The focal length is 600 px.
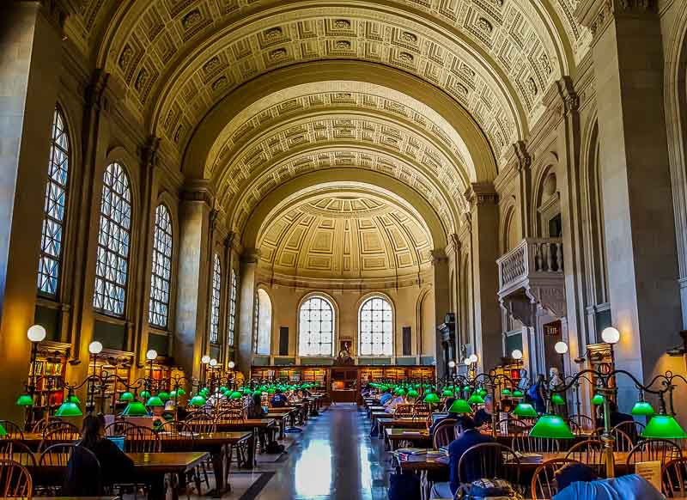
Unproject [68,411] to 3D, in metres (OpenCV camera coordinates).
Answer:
(-3.18, 1.87, 6.98)

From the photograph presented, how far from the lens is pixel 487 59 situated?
19.1m

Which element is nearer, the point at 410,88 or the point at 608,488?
the point at 608,488

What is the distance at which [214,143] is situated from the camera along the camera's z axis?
2258cm

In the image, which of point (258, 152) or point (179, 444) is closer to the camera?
point (179, 444)

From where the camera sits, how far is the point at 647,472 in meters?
4.41

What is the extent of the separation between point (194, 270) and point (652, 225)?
1590 centimetres

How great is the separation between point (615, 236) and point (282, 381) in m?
25.2

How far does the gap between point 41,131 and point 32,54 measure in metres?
1.40

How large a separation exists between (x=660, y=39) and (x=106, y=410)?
1355cm

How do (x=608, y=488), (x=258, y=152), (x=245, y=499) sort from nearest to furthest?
(x=608, y=488) → (x=245, y=499) → (x=258, y=152)

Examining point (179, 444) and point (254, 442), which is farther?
point (254, 442)

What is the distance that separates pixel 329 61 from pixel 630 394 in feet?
56.4

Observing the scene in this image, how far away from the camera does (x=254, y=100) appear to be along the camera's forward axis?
22.9m

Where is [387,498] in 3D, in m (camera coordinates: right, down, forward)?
(0.64, 3.61, 8.77)

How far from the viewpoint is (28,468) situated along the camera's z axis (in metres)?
6.27

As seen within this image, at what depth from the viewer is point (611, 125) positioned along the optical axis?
1111 centimetres

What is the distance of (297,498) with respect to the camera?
28.7 ft

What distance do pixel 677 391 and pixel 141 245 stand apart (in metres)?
14.4

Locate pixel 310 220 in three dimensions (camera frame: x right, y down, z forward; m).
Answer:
(-2.10, -1.88, 38.41)

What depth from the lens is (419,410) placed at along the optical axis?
1598cm

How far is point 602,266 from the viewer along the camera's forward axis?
1335 centimetres

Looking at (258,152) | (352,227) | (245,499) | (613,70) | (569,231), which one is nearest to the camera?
(245,499)
